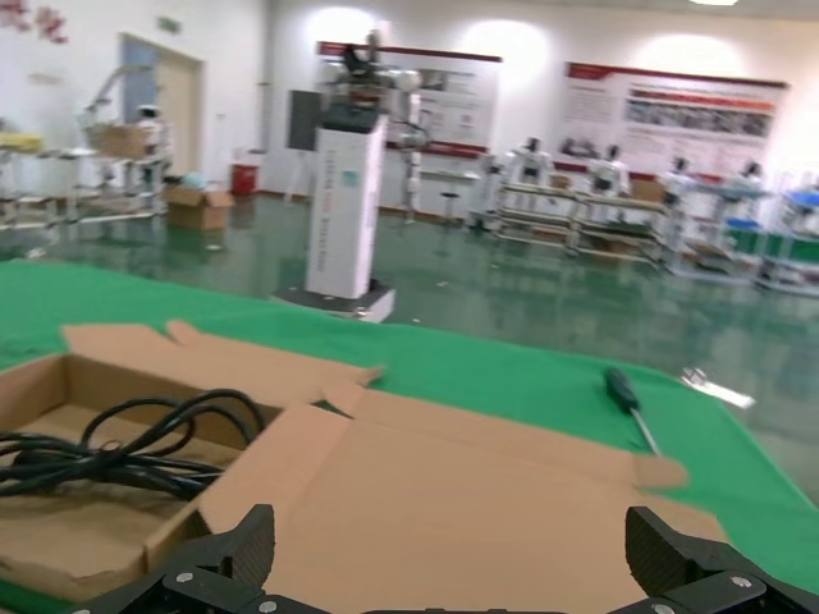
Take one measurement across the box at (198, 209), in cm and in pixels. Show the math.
True span ≈ 58.6 cm
Edges: (168, 205), (227, 213)
Span in the image = √((227 − 168)² + (213 − 205)²) = 60 px
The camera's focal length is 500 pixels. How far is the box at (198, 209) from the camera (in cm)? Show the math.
Depth = focal length × true span ÷ span in the image = 500 × 58.6 ÷ 60 = 488.3 cm
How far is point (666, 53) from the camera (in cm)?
577.9
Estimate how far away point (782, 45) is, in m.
5.531
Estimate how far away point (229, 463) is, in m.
0.428
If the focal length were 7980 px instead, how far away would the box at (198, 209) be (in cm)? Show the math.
Depth = focal length × true span ÷ span in the image = 7980 × 58.6 ÷ 60 = 7793.8 cm
